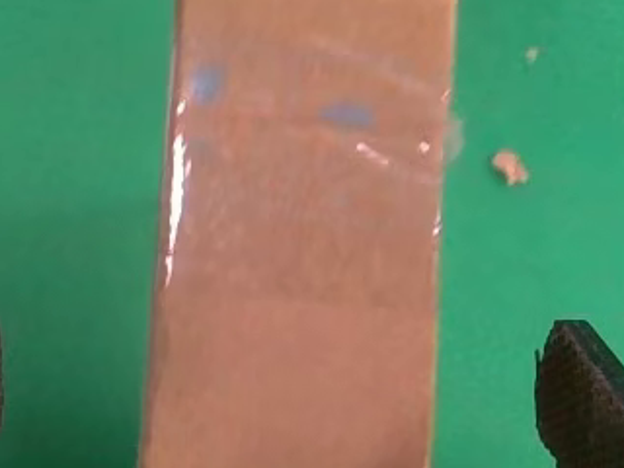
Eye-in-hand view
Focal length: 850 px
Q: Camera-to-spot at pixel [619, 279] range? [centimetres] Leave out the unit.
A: 46.6
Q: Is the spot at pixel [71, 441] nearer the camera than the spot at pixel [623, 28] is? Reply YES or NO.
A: YES
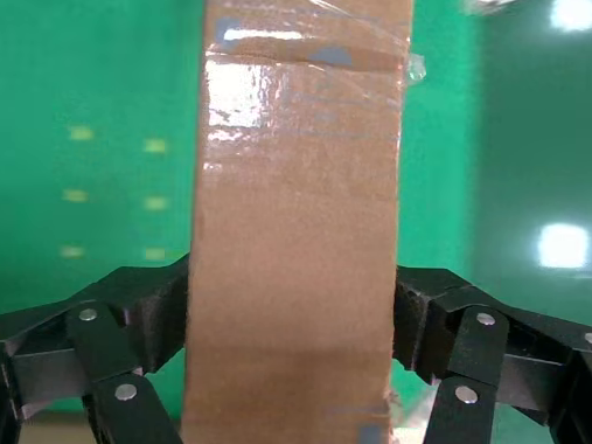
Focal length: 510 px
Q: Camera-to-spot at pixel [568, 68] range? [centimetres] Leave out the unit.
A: 69.9
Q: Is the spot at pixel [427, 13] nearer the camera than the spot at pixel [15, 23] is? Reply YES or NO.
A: NO
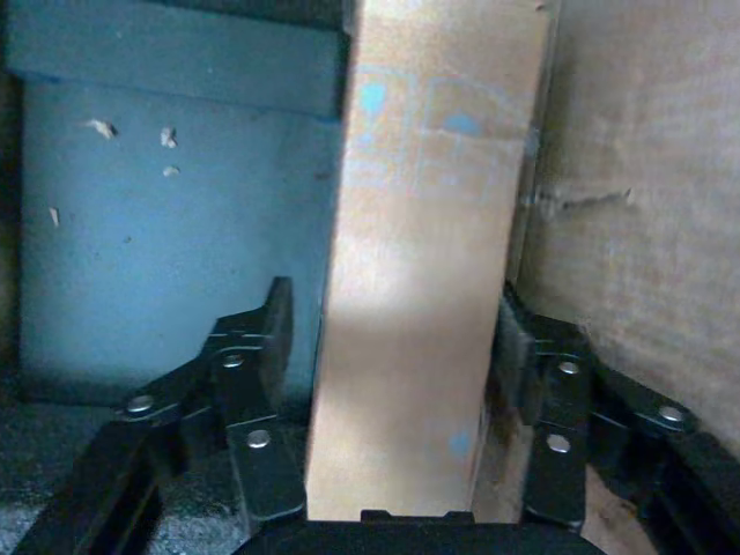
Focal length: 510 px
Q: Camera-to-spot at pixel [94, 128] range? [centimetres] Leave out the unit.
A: 28.2
